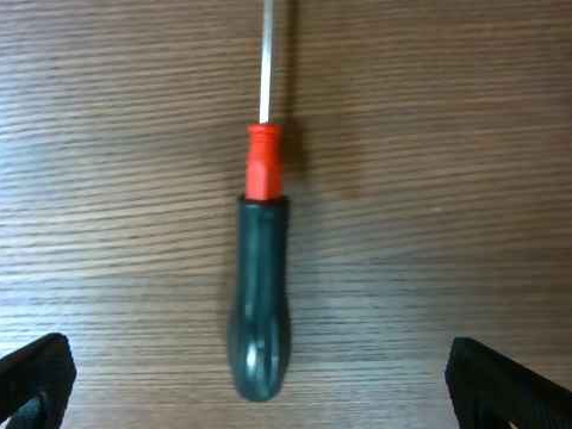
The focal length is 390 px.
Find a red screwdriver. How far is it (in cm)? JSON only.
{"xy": [260, 322], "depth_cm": 13.1}
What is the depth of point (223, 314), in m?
0.15
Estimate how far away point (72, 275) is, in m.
0.14
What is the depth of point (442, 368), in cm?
16.0
